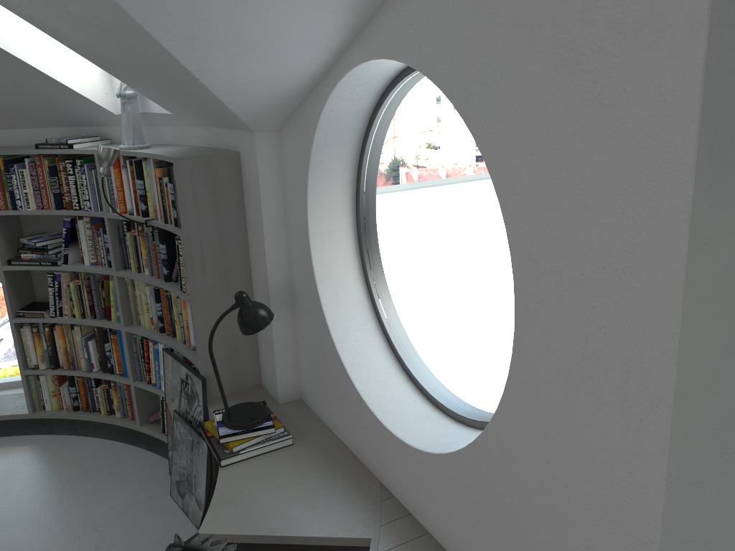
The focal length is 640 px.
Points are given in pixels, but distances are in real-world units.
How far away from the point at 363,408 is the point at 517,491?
102cm

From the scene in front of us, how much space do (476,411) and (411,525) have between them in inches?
620

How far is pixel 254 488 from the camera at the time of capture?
9.13 ft

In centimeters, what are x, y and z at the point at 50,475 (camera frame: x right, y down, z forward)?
(-206, 143, 414)

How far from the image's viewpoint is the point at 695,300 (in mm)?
1335

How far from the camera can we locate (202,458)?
3.49 m

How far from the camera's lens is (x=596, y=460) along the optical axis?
1601 millimetres

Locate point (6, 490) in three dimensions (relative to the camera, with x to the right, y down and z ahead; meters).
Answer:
(-2.27, 1.47, 4.01)

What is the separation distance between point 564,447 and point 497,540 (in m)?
0.55

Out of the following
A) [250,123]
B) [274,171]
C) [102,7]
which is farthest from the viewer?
[274,171]

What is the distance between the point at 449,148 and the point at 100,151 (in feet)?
88.5

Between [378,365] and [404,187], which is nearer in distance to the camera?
[378,365]

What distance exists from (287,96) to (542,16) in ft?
4.74

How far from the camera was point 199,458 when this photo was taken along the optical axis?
11.5ft

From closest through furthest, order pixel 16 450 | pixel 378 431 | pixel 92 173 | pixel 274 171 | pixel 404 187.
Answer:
pixel 378 431
pixel 274 171
pixel 92 173
pixel 16 450
pixel 404 187

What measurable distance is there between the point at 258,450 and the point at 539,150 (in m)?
2.08

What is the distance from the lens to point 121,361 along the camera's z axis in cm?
431

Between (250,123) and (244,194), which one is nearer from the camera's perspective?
(250,123)

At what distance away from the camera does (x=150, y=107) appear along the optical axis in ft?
12.4

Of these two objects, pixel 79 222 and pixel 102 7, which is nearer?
pixel 102 7

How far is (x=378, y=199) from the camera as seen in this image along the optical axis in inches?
788

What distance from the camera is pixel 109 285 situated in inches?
166

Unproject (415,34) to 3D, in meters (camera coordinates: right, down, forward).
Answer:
(0.15, -0.70, 1.99)
